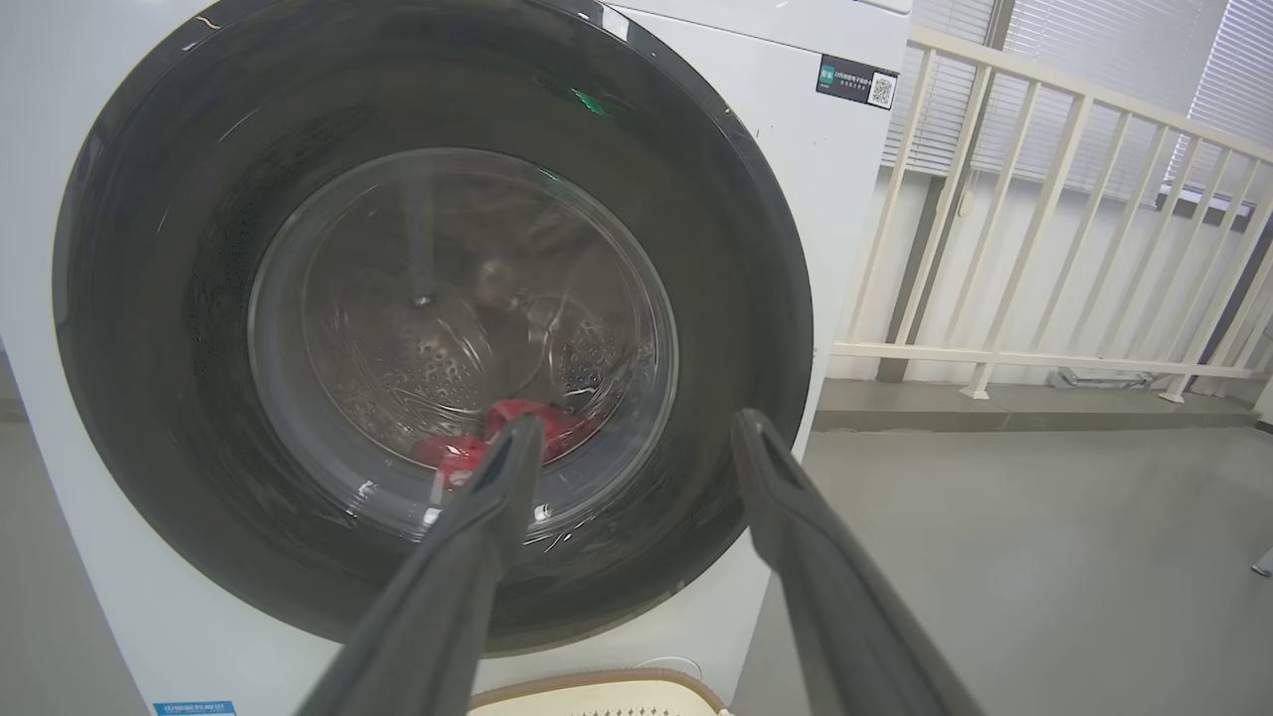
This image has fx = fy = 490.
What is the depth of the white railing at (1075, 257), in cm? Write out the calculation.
Real span ≈ 84.9 cm
Edges: (1050, 366), (1116, 91)
Span in the image = √((1116 - 1050)² + (366 - 91)²) = 283 px
Depth = focal length × real span / span in the image = 490 × 84.9 / 283 = 147.0 cm
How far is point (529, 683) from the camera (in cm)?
45.9
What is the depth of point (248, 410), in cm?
33.0
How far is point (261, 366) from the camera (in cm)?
33.0
